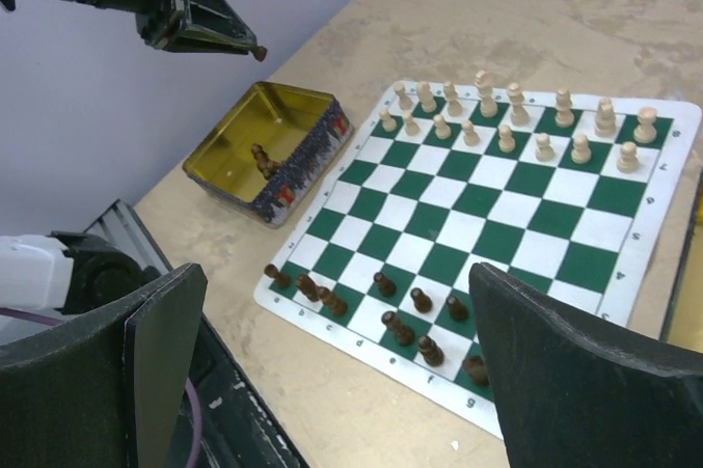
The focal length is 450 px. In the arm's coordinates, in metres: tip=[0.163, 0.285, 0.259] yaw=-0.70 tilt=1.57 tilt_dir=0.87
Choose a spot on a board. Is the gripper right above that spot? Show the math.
Board: at (431, 205)
Spot straight below the gripper: (486, 440)
Error right in the picture ≈ -0.010 m
Error up in the picture ≈ 0.222 m
Picture right, in the arm's axes = (cos(yaw), sin(yaw)) = (cos(-0.70), sin(-0.70)) = (0.765, -0.644)
Picture up, in the arm's axes = (-sin(yaw), cos(yaw)) = (0.644, 0.765)
Move = error right × picture right + error up × picture up = -0.010 × (0.765, -0.644) + 0.222 × (0.644, 0.765) = (0.135, 0.176) m
Target = tip + move = (0.163, 0.285) + (0.135, 0.176) = (0.298, 0.461) m
Distance to move = √(0.135² + 0.176²) = 0.222 m
Lined up (within 0.02 m)? 0.222 ≥ 0.02, so no
